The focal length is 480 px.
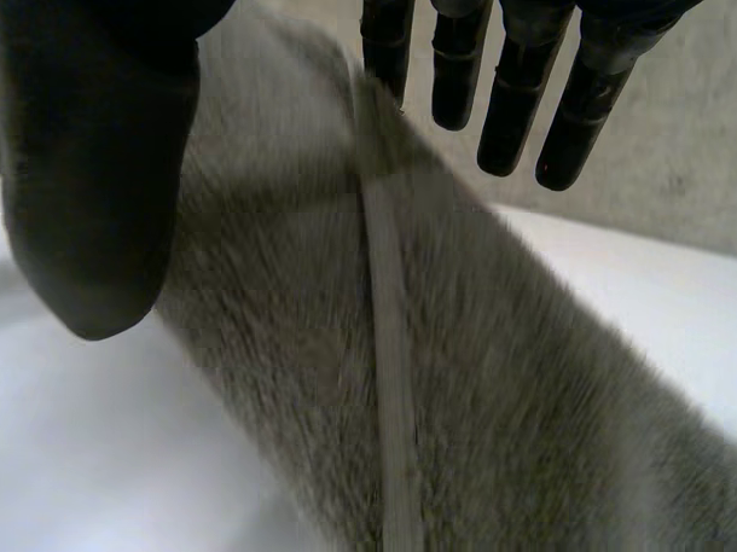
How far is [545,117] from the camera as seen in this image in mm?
625

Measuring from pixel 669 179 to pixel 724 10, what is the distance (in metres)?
0.184

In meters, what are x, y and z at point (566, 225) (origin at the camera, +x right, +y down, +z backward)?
(0.261, -0.067, -0.625)

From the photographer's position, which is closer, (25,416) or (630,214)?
(25,416)

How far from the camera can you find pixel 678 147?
1.838 ft

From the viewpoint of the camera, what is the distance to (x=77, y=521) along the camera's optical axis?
0.320 meters

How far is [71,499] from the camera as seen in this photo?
13.00 inches

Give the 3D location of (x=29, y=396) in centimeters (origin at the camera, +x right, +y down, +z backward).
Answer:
(-28.2, 10.1, -39.6)

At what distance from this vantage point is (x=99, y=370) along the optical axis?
0.422m

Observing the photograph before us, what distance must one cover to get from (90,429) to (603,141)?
0.636 m

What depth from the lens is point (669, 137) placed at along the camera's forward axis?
0.561 m

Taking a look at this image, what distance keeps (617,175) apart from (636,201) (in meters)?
0.040

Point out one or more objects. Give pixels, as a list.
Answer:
- cloth [473, 381]

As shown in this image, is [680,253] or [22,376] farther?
[680,253]

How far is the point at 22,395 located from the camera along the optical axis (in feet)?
1.302

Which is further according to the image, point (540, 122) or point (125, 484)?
point (540, 122)

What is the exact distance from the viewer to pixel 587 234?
598 mm

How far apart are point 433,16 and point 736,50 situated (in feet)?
1.201
